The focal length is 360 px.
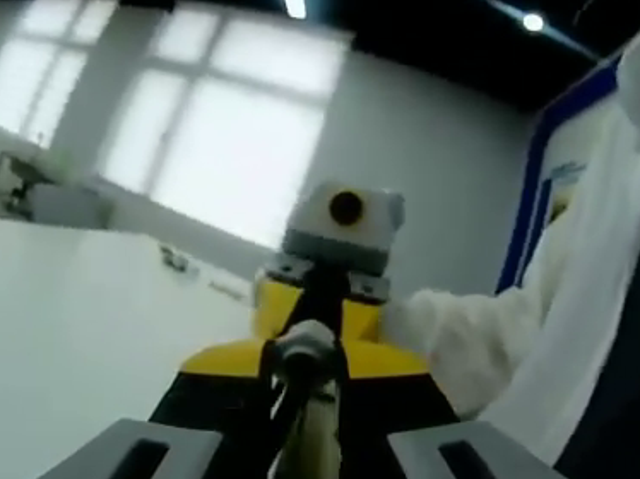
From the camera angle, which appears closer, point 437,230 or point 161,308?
point 161,308

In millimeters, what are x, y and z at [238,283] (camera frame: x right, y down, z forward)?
(-418, 234, 1851)

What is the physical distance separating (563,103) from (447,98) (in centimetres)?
93.3

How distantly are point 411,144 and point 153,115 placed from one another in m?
2.00

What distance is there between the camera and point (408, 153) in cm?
251.7

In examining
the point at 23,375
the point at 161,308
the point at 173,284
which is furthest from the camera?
the point at 173,284

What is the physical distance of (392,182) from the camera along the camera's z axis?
2.52 metres

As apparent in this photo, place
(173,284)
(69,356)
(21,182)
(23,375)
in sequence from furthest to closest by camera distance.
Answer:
(21,182) → (173,284) → (69,356) → (23,375)

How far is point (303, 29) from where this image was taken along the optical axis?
2.50m

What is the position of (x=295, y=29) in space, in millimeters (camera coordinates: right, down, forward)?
(-185, -1635, 2501)

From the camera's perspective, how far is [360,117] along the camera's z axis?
2.51m

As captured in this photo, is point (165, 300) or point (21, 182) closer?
point (165, 300)

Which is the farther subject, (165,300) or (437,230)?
(437,230)

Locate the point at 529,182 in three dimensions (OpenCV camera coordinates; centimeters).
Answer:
(161.8, -37.6, 243.5)

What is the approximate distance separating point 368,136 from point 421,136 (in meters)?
0.40

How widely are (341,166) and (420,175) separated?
577 mm

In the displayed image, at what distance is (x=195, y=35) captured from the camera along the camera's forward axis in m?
2.49

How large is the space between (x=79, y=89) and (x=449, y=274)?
11.194 feet

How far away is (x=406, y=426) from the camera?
0.228 feet

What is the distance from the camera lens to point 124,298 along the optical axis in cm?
97.9

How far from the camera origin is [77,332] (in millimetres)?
644

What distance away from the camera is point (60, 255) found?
1010mm

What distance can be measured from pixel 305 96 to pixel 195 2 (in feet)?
4.46
